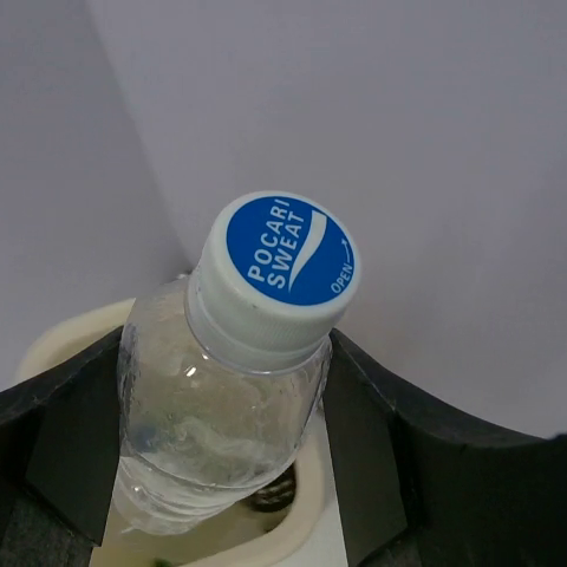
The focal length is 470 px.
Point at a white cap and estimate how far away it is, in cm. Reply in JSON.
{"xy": [273, 284], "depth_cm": 8.6}
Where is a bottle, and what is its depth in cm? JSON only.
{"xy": [226, 351], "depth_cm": 10.0}
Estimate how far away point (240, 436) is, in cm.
11.8
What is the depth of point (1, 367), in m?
0.54
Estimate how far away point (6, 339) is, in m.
0.52
